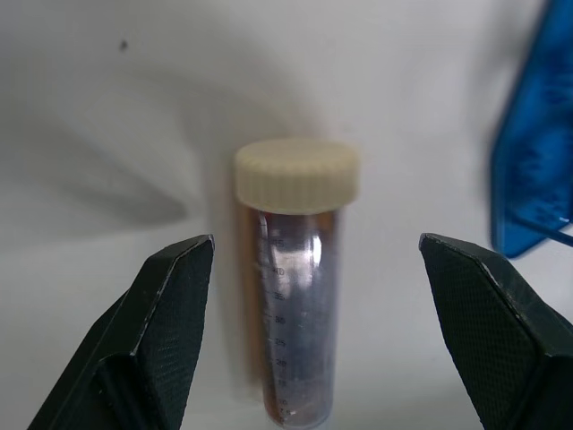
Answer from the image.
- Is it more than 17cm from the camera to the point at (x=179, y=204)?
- no
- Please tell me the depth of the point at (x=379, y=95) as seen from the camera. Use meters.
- 0.121m.
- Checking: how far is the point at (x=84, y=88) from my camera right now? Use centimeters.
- Depth: 8.7cm.
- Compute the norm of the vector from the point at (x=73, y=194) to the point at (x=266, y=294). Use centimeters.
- Looks like 6.3cm.
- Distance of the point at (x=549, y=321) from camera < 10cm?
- yes
